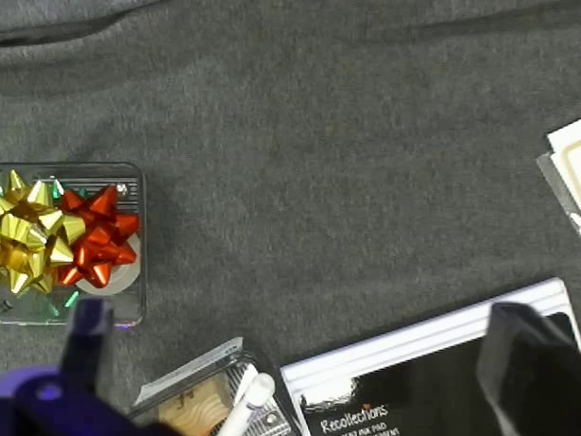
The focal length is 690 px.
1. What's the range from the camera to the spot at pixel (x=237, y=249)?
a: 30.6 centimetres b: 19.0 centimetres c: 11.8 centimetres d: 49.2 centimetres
d: 49.2 centimetres
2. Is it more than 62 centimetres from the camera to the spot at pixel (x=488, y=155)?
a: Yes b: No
b: No
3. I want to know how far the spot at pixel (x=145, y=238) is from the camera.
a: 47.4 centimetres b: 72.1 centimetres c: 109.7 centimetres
a: 47.4 centimetres
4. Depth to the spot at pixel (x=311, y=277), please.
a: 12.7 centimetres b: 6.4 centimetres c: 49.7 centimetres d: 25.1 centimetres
c: 49.7 centimetres
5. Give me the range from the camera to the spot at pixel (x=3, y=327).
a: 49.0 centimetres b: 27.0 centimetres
a: 49.0 centimetres
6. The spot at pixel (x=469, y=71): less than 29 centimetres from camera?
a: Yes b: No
b: No
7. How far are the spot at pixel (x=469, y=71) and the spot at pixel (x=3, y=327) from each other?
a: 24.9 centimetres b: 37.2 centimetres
b: 37.2 centimetres
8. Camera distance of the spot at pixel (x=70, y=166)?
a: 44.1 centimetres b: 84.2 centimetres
a: 44.1 centimetres
